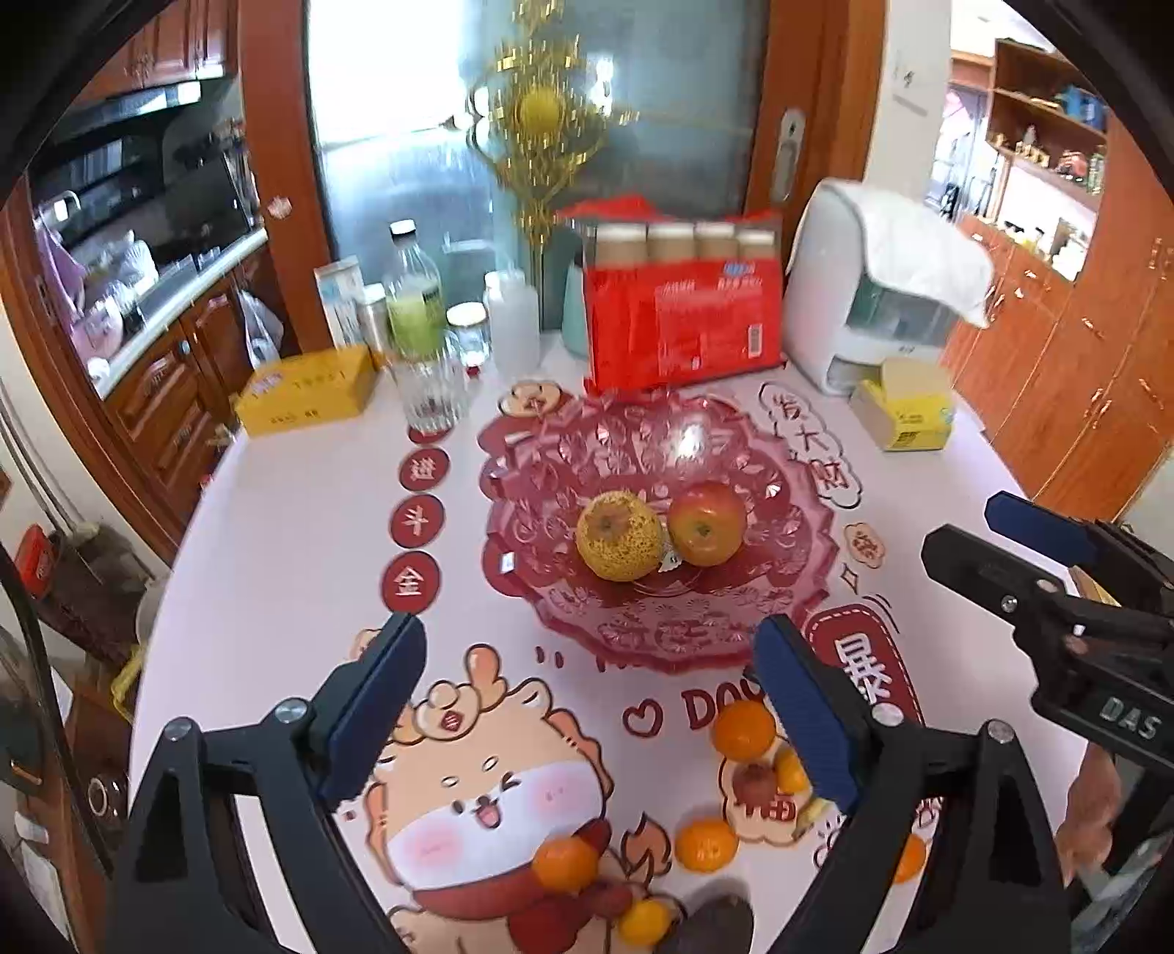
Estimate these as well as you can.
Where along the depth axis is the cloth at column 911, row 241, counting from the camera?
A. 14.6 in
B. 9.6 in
A
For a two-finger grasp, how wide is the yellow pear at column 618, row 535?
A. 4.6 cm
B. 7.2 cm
B
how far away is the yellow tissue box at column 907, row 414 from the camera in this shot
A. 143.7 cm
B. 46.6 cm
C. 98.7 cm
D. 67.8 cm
B
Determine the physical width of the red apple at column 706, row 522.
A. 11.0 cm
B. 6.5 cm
B
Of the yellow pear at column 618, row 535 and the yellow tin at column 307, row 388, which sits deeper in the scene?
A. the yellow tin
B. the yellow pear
A
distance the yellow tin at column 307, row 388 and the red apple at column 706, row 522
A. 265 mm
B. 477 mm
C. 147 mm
B
